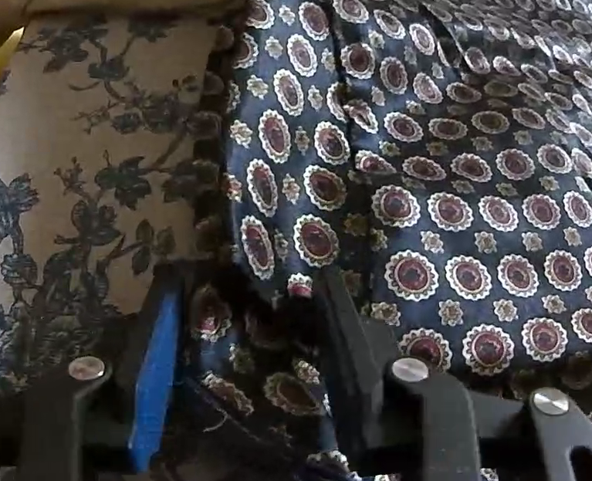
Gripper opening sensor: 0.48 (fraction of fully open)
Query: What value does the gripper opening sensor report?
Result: The gripper opening sensor reports 0.48 of fully open.
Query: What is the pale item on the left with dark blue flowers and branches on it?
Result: A piece of floral-print fabric
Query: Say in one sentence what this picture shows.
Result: A black gripper is positioned over patterned fabrics, one dark with round medallions and the other pale with a floral print.
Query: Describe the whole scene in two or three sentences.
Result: Dark navy fabric covered in rows of reddish medallions with pale scalloped edges fills the middle and right of the view, with folds running through it. On the left is a pale beige fabric with a dark blue floral and branch print. Black gripper parts with silver screws reach in from the bottom, and one of them has a blue strip.
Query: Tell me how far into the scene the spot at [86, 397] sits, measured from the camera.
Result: 72 mm.
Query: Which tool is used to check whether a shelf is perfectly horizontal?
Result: A spirit level
